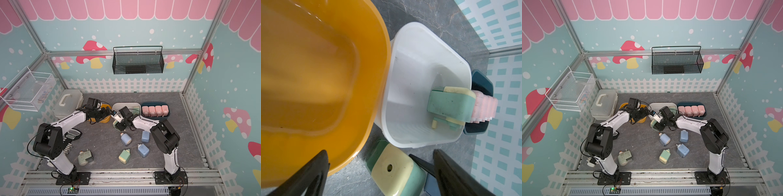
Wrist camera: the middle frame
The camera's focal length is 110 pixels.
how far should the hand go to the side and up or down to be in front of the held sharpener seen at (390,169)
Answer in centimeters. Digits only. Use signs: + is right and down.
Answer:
(+1.7, +8.2)
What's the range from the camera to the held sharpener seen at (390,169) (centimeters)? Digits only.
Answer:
16.6
